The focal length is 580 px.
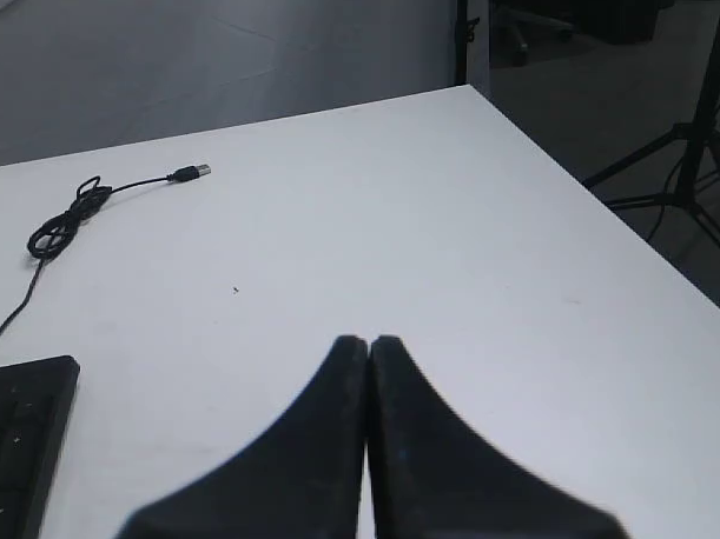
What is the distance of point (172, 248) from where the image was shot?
1.510 ft

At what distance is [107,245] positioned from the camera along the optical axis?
473mm

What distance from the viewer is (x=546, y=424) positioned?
30.5 cm

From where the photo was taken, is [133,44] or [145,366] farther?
[133,44]

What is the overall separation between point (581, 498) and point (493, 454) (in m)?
0.232

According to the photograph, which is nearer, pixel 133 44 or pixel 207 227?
pixel 207 227

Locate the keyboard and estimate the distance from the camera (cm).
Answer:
[20,446], 30.5 cm

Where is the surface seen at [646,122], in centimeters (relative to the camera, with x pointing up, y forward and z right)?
(48.9, 192.9, 95.2)

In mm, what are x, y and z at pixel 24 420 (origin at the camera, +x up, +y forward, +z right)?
(-81, 318, -180)

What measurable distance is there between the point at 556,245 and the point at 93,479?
325 mm

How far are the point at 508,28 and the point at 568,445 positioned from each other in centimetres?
258.6

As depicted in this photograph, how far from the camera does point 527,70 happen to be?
2.376 meters

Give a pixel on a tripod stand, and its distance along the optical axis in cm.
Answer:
(691,130), 118.4 cm

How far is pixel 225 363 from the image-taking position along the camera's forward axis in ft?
1.182

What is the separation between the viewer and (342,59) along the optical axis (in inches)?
39.13

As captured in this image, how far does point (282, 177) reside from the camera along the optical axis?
53.5 centimetres

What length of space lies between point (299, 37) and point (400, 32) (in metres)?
0.175

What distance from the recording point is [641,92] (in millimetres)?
2116

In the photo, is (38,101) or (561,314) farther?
(38,101)

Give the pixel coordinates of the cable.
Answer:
(68, 221)
